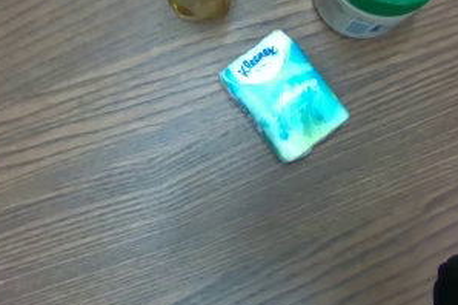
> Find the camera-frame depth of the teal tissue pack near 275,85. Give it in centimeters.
Maybe 32.1 centimeters.
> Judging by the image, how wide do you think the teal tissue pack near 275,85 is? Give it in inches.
Just about 2.8 inches.
